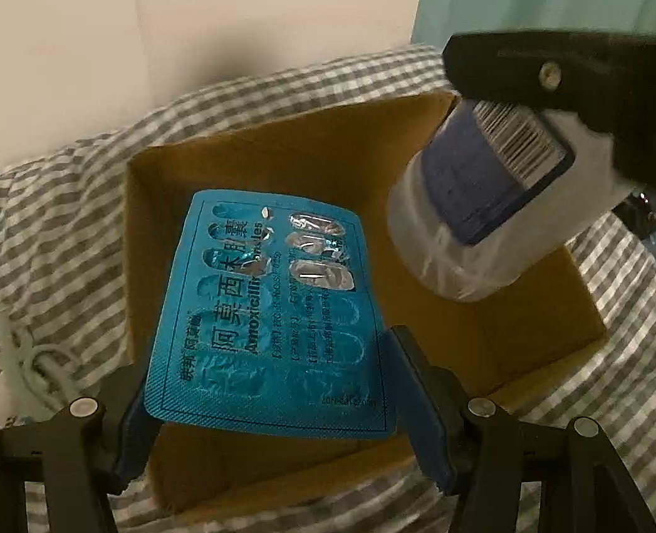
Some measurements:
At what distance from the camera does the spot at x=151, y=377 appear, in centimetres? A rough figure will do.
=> 9 centimetres.
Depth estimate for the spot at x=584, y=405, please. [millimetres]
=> 214 millimetres.
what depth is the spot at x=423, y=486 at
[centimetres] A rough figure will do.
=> 19 centimetres.
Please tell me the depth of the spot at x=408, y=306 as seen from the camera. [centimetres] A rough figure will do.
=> 25 centimetres.
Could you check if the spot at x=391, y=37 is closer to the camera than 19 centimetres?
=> No.
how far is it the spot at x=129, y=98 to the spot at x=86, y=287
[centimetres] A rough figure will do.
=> 18 centimetres.
